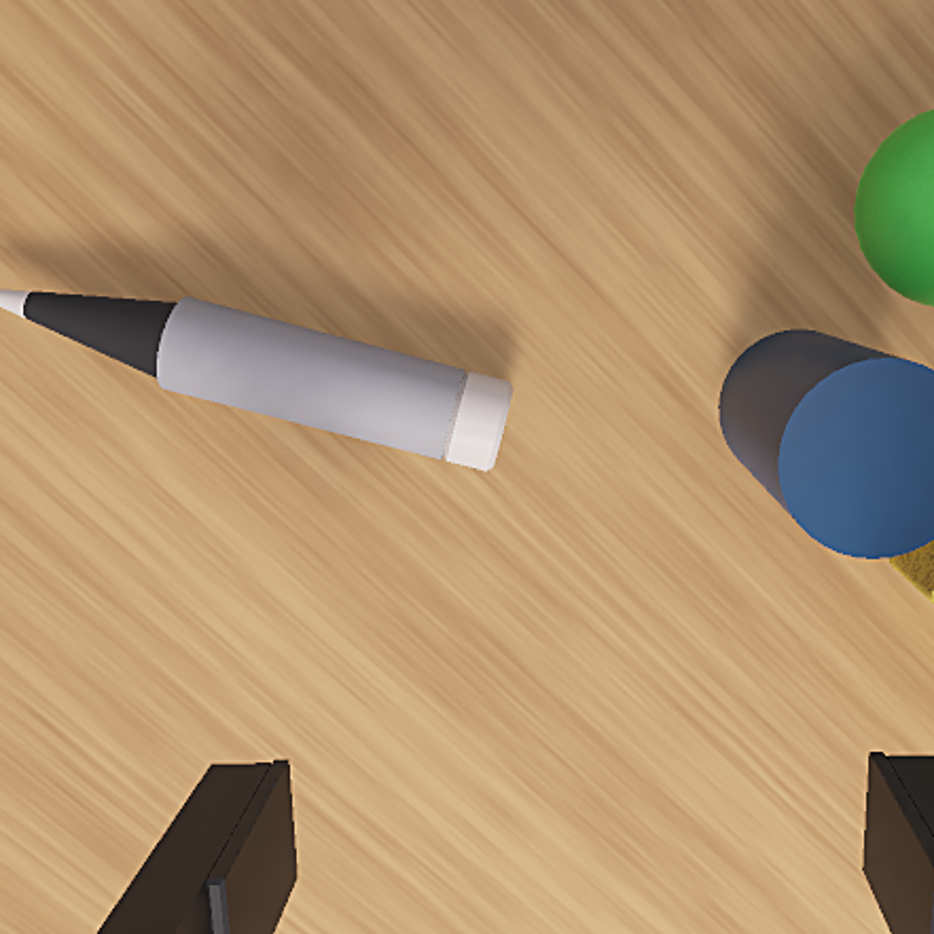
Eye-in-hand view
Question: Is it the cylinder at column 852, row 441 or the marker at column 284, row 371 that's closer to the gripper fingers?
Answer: the cylinder

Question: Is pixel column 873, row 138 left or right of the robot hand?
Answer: right

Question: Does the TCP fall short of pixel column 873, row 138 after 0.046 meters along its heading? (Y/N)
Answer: Y

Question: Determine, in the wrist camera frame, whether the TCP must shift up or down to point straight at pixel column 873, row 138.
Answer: up

